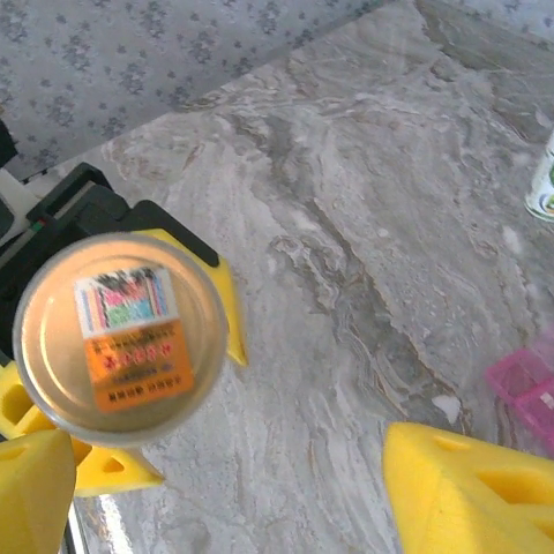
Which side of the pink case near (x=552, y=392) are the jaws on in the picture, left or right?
left
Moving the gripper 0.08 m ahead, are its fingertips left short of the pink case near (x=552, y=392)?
Yes
